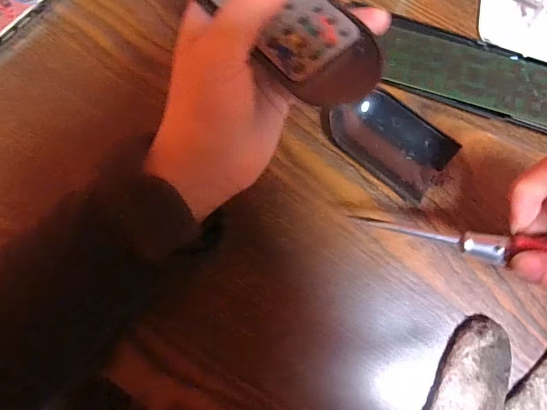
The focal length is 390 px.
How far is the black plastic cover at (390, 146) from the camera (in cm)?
24.2
